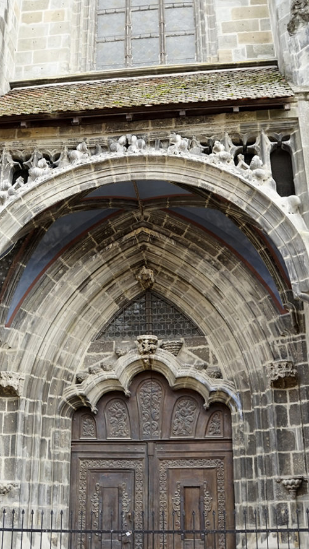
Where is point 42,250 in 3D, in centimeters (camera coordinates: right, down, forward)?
(-143, -30, 943)

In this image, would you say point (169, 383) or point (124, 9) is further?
point (124, 9)

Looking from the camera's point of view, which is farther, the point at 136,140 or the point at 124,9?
the point at 124,9

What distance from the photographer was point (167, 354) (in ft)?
31.5

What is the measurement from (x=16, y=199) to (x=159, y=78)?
298cm

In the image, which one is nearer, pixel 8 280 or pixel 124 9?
pixel 8 280

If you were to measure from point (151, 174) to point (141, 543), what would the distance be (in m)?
4.37

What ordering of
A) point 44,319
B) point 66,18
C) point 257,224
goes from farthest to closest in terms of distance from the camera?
point 66,18 > point 44,319 > point 257,224

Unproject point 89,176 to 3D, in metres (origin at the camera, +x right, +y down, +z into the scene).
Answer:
(-0.74, -1.10, 8.29)

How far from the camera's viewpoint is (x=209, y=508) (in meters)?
9.07

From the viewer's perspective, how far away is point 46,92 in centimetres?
963

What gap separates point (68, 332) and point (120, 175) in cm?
240

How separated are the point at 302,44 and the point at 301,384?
13.1ft

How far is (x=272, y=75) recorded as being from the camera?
9.18 metres

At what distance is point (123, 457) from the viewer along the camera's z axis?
31.0 feet

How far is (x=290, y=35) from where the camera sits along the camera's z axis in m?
8.97

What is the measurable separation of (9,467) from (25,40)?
20.4ft

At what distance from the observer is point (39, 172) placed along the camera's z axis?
8287 millimetres

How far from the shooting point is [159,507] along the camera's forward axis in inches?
362

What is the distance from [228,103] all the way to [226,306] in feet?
8.64

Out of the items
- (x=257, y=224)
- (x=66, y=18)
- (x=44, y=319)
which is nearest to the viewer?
(x=257, y=224)

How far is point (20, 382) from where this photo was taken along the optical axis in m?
9.01

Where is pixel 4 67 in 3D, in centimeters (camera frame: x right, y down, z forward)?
(-209, -288, 1008)
